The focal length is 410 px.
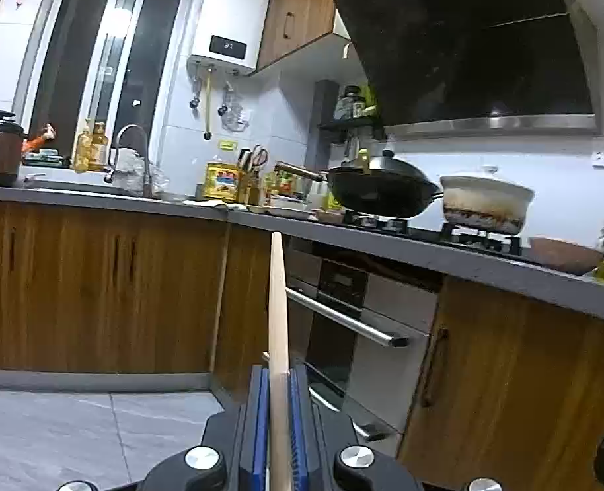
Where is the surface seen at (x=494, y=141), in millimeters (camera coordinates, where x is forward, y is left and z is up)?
(1214, -640, 356)

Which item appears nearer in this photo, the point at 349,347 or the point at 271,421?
the point at 271,421

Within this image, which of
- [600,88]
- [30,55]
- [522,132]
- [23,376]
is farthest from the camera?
[30,55]

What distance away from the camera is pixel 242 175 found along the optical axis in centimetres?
192.3

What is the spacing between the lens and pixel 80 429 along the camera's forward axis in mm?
1136

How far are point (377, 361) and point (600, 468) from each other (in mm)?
722

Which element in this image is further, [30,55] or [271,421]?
[30,55]

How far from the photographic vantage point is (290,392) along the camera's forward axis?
0.106 metres

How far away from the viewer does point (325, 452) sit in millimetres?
79

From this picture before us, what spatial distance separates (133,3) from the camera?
1838mm

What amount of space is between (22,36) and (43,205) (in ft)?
3.125

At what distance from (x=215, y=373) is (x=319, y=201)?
88.3 centimetres

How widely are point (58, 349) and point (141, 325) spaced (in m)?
0.350

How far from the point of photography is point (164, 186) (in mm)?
1896

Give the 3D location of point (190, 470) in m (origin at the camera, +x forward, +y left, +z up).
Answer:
(0.069, 0.022, -0.044)

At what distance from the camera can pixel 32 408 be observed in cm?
115.3

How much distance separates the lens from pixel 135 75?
1.922 meters

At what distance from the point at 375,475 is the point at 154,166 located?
2015 mm

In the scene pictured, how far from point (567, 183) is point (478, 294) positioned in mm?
653

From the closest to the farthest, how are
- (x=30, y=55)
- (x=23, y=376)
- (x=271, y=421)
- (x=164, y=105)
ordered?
(x=271, y=421)
(x=23, y=376)
(x=30, y=55)
(x=164, y=105)

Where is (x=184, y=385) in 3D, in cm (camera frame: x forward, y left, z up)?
(158.2, 49.4, -58.5)

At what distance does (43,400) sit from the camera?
4.026 ft

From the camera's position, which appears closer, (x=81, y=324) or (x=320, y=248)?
(x=320, y=248)
